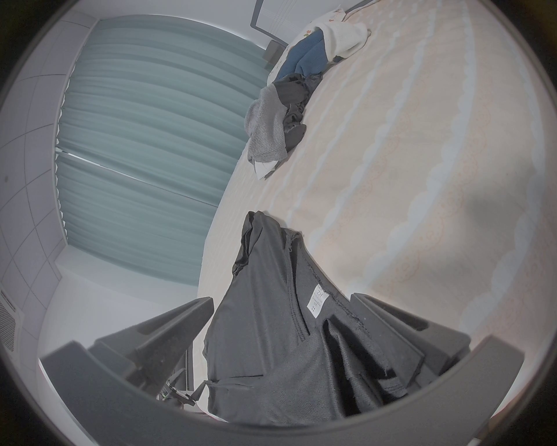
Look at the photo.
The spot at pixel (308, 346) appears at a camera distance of 12.4 centimeters.
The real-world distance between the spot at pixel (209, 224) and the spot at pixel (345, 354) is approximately 199.8 centimeters.
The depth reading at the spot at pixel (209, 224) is 184.8 centimeters.
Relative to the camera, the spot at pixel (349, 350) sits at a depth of 9.0 centimeters.
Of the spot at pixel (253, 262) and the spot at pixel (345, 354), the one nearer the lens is the spot at pixel (345, 354).
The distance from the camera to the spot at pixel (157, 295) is 178.9 centimeters.
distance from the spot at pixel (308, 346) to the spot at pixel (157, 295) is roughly 270.5 centimeters
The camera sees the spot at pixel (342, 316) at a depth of 11.3 centimeters.
